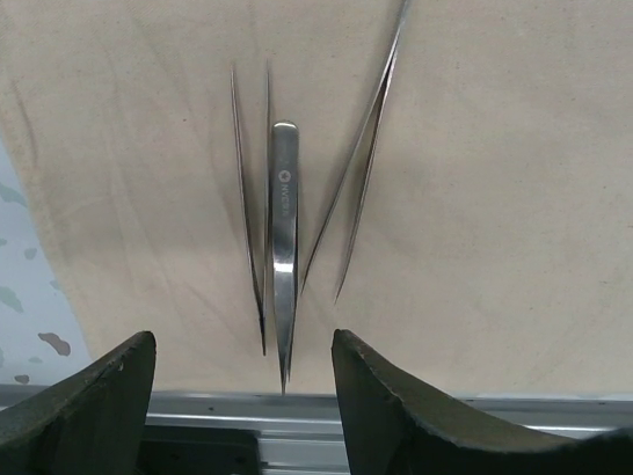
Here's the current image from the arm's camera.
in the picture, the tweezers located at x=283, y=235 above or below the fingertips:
above
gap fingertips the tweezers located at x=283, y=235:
6 cm
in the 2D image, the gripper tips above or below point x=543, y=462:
above
